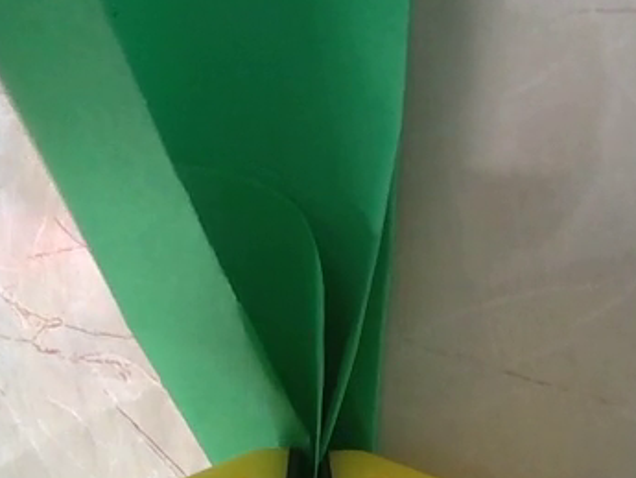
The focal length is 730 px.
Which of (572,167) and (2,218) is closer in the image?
(572,167)

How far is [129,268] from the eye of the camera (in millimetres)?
112

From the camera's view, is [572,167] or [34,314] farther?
[34,314]

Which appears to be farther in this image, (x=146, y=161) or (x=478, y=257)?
(x=146, y=161)

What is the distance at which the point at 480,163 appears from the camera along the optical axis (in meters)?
0.078

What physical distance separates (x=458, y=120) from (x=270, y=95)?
2.5 centimetres

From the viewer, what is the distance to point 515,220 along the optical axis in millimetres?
77

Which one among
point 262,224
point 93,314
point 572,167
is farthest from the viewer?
point 93,314

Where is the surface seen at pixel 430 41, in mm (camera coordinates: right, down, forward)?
(12, -22, 79)

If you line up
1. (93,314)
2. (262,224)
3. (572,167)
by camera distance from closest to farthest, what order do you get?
(572,167) → (262,224) → (93,314)

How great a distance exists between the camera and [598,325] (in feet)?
0.245

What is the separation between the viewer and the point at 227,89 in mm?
94

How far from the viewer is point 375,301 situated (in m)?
0.088

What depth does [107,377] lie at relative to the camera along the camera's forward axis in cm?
12.3

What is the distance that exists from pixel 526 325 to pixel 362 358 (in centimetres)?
2.1

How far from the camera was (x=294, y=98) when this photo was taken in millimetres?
89

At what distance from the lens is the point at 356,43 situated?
0.268 ft

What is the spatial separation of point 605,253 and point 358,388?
3.4 centimetres

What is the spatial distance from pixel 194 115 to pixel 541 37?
0.156ft

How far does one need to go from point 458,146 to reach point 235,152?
3.1cm

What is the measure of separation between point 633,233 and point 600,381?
16mm

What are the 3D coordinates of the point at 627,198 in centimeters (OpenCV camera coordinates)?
(3.0, -0.4, 7.1)

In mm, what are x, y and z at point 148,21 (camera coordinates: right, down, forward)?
(-24, -31, 100)
